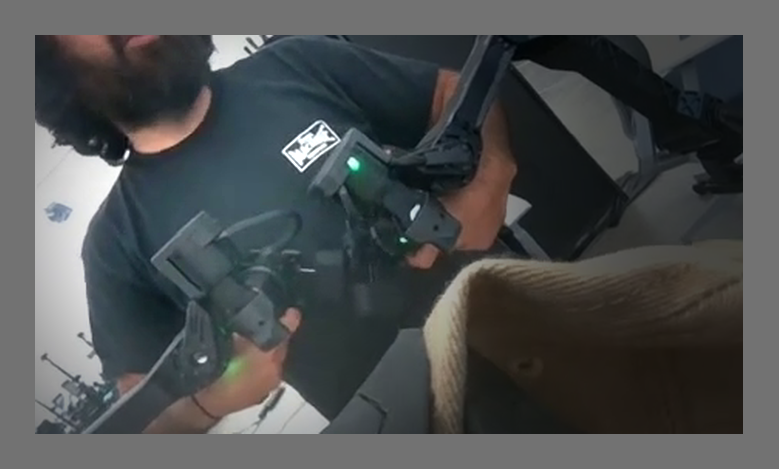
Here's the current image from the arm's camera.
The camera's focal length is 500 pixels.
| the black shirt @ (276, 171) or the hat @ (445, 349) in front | the hat |
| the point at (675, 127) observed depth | 0.702 meters |
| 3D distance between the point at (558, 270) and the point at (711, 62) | 1.836 meters |
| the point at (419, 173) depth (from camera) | 0.507 meters |
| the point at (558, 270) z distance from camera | 0.102 meters |
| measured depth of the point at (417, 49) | 2.238 meters |
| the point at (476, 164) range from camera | 0.530 meters |
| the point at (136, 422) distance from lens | 0.463 meters |
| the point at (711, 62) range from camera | 1.576 meters |
